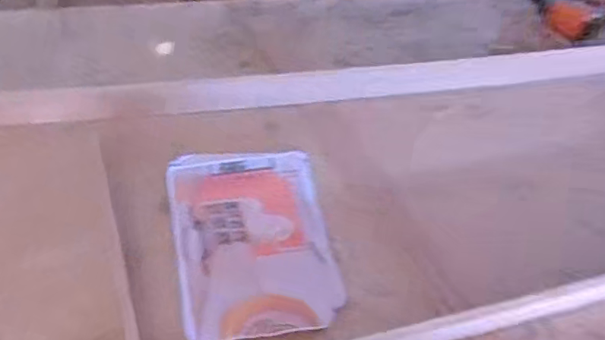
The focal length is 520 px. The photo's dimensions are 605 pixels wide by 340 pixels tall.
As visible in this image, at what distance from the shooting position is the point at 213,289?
667 millimetres

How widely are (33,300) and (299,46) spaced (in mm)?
749

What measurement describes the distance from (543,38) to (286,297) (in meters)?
0.935

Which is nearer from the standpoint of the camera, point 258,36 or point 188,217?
point 188,217

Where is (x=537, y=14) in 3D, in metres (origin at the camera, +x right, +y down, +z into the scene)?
(0.525, -0.350, 1.257)

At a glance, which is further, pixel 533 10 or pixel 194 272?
pixel 533 10

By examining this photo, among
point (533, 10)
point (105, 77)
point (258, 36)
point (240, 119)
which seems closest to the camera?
point (240, 119)

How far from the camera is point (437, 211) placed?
0.836m

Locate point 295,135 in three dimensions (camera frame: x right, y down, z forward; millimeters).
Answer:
(-14, -55, 842)

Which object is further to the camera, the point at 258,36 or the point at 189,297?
the point at 258,36

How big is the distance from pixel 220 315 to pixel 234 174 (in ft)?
0.757

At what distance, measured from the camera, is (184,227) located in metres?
0.715

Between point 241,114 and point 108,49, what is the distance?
0.347m

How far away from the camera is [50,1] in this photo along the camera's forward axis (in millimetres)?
2175

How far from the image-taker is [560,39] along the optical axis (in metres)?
1.252

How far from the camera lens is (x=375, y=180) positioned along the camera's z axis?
853mm

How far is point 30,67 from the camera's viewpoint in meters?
0.926

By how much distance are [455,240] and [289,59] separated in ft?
1.769

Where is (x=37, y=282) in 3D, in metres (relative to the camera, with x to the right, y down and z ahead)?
(-0.339, 0.145, 0.624)

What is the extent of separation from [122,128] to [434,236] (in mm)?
537

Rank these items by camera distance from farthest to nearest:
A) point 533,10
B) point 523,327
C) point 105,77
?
point 533,10 → point 105,77 → point 523,327

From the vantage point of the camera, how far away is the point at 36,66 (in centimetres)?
93.3

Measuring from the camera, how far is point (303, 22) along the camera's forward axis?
3.680ft
